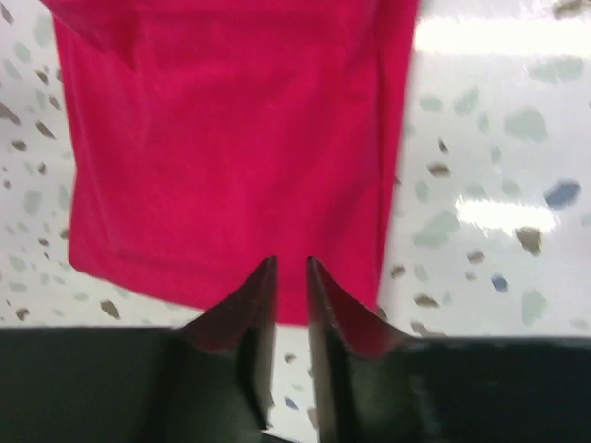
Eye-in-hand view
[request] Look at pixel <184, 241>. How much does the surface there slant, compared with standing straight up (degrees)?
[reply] 85 degrees
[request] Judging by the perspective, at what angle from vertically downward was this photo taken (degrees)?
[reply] 25 degrees
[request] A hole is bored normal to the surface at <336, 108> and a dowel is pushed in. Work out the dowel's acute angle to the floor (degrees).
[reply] 68 degrees
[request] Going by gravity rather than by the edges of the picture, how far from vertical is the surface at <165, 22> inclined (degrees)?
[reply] 73 degrees
